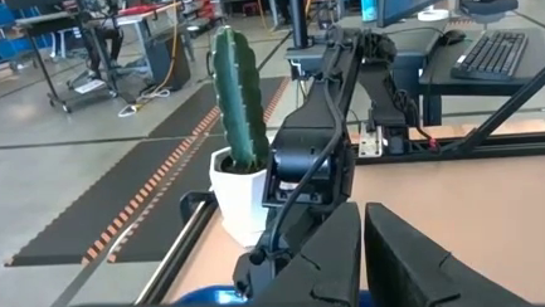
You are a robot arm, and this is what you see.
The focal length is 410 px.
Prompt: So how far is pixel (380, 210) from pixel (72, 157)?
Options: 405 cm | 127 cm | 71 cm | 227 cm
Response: 405 cm

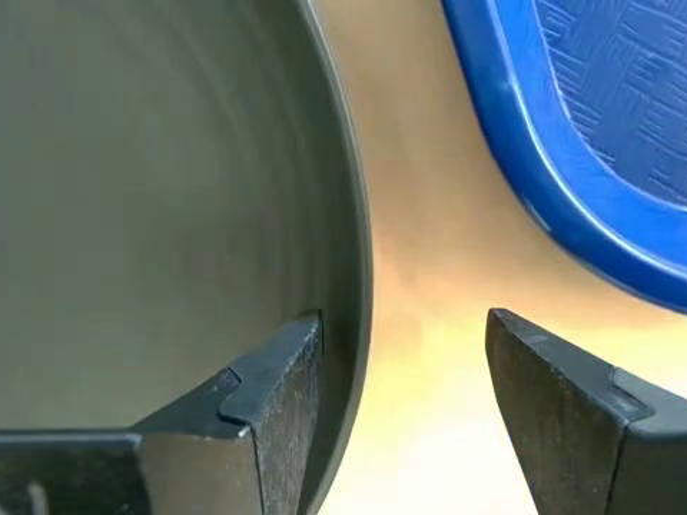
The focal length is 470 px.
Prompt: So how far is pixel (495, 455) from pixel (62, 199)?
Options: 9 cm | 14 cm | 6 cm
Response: 14 cm

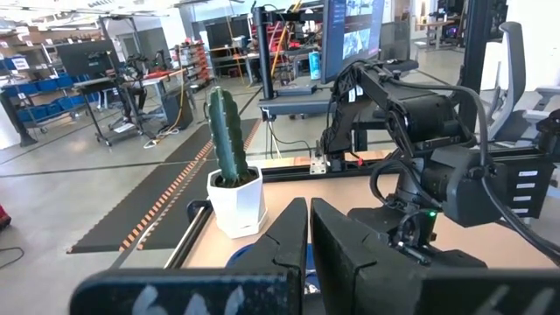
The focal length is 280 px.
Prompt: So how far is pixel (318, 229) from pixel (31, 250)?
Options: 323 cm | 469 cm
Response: 323 cm

